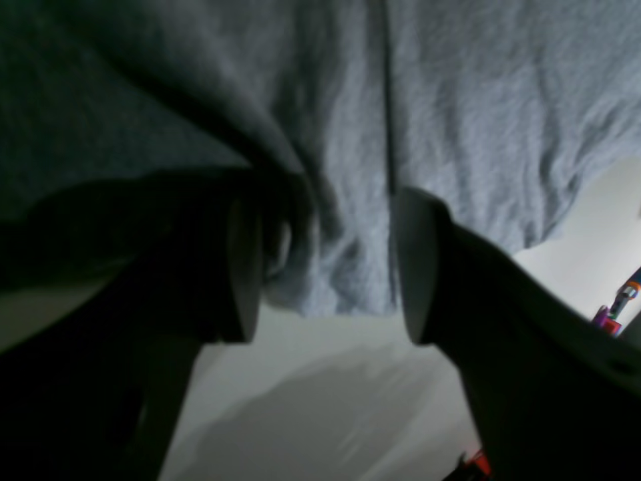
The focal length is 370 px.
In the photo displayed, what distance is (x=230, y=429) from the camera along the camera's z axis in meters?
0.15

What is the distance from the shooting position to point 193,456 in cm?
15.1

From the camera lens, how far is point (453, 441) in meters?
0.39

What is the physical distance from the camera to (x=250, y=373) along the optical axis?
0.14m

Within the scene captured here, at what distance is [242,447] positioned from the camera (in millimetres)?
167

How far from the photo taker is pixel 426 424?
298mm
